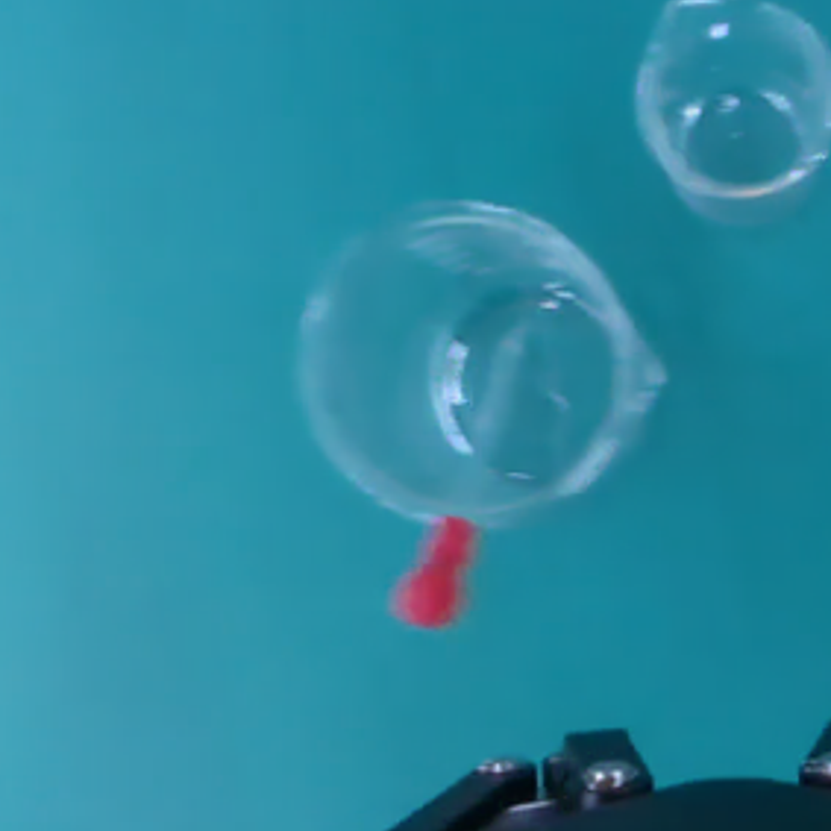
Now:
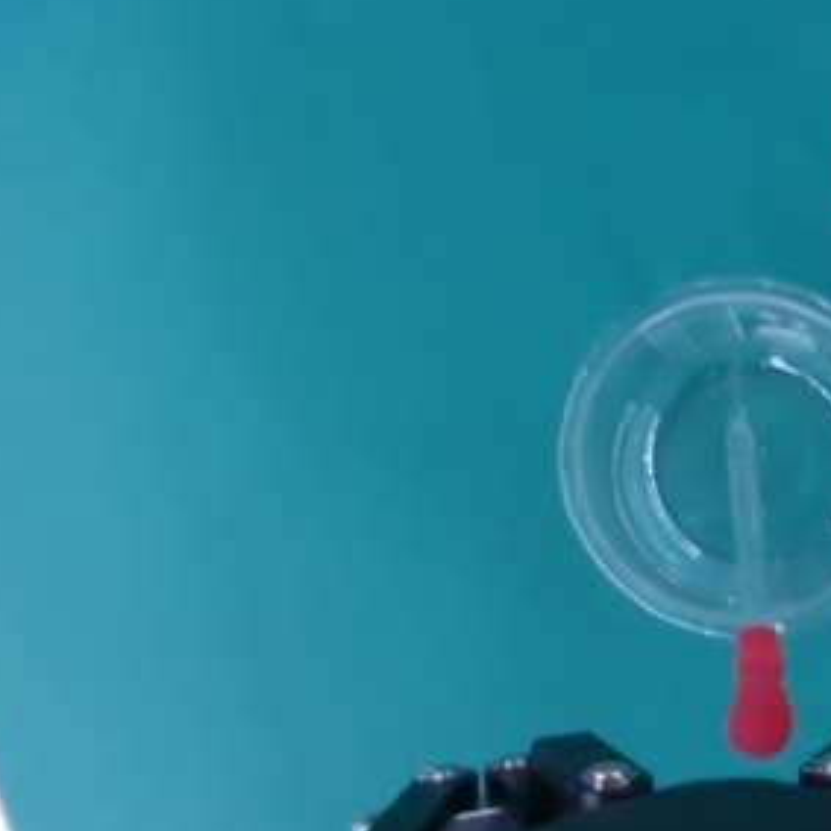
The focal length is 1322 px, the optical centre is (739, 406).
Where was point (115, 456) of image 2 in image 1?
out of view
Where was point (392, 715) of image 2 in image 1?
[168, 575]
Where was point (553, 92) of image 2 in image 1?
[385, 12]
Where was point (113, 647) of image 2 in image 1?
out of view
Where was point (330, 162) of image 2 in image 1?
[167, 53]
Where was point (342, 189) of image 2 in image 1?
[175, 79]
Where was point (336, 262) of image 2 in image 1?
[162, 148]
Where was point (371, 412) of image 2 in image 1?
[180, 293]
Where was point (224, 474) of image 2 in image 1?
[36, 334]
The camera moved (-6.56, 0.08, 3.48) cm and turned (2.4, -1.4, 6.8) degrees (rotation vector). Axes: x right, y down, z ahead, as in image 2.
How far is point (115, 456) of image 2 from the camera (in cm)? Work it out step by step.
In image 1: out of view, so can't triangulate
Depth ≈ 44.5 cm
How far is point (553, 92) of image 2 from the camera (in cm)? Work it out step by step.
In image 1: (385, 12)
Lens distortion: small
Corrected for the turn = (385, 12) rotated by (-2.4, 1.4, -6.8) degrees = (383, 116)
Shift in x = 383 − 553 = -170 px
Pixels from centre = 383 − 739 = -356 px
Depth = (focal length × move right − pixels from centre × move ahead) / shift = (1322 × (-6.56) − (-356) × 3.48) / (-170) = (-8672.32 − (-1238.88)) / (-170) = -7433.44 / (-170) = 43.7 cm
